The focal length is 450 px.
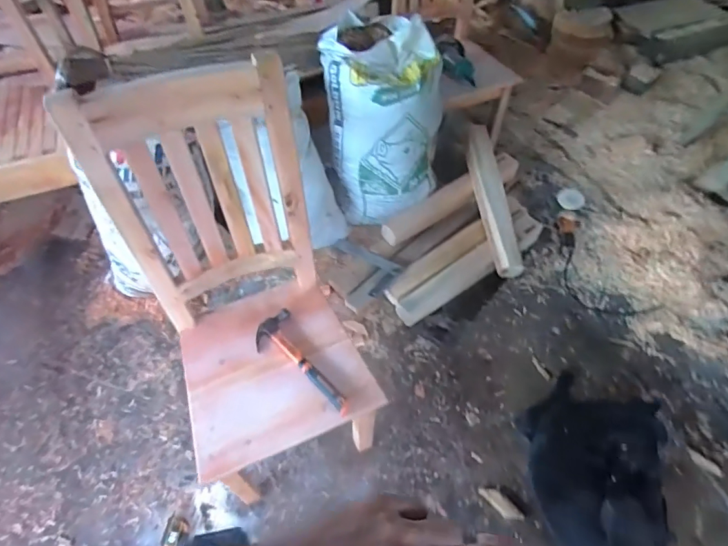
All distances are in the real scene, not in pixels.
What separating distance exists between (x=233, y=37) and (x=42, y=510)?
1703 mm

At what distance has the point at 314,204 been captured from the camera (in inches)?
68.63

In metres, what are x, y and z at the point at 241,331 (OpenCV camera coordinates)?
(-0.322, 0.153, 1.180)

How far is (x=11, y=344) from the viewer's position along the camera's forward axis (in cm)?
162.3

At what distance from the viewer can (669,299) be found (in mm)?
1707

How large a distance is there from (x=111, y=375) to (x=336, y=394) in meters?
0.951

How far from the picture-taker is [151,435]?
1438 mm

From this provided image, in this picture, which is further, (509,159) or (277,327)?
(509,159)

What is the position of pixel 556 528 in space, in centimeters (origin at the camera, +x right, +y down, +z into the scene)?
(53.7, 71.5, 125.9)

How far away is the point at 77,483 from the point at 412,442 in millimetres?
1027

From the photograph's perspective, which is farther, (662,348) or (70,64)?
(662,348)

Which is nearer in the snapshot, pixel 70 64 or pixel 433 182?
pixel 70 64

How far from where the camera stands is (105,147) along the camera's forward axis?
30.70 inches

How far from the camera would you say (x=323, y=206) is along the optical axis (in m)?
1.749

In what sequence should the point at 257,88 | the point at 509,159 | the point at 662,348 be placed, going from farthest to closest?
the point at 509,159
the point at 662,348
the point at 257,88

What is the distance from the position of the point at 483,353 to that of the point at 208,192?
3.611 feet

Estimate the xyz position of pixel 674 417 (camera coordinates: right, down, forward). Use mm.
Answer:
(1005, 468, 1453)

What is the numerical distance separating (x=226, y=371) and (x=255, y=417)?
152 millimetres

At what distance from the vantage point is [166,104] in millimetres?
774

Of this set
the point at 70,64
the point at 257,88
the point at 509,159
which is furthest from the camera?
the point at 509,159

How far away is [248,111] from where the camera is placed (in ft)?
2.771

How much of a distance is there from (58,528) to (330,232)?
4.206 ft

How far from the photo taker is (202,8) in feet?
5.725
